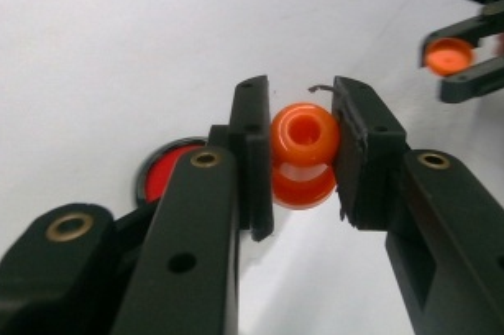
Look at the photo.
Prompt: The small orange container near (304, 148) is how far from the flat orange cap near (449, 58)?
Response: 16.1 centimetres

Prompt: I'm about to grab the flat orange cap. How wide is it?
Response: 2.9 centimetres

Prompt: Between the small orange container and the flat orange cap, which is at greater depth?
Response: the flat orange cap

